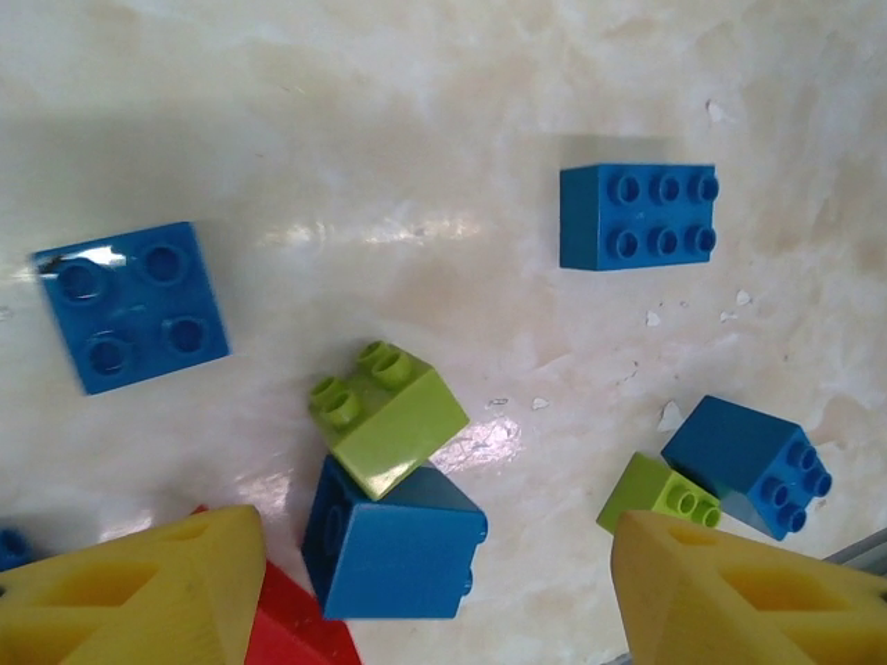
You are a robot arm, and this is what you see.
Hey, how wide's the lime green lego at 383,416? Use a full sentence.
The lime green lego at 383,416 measures 3.2 cm across.
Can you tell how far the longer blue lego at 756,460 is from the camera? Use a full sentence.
The image puts the longer blue lego at 756,460 at a depth of 18.7 cm.
